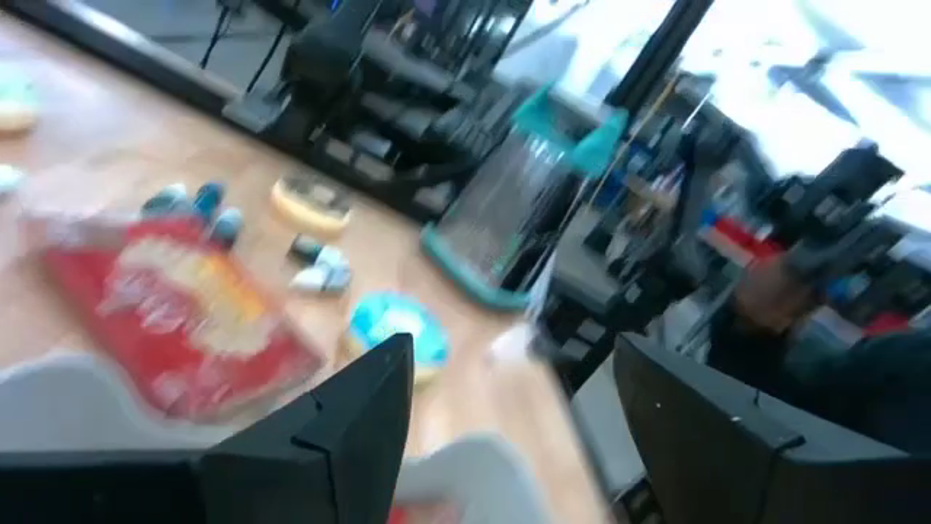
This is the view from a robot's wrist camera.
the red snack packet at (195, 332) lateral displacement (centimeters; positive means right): -17
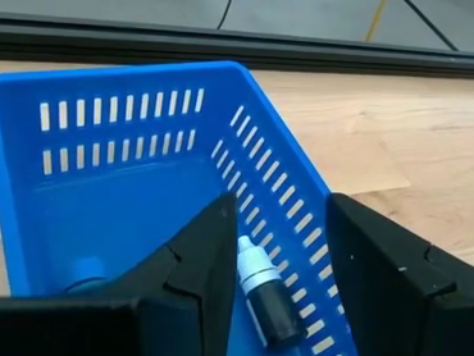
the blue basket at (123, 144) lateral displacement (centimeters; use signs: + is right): -7
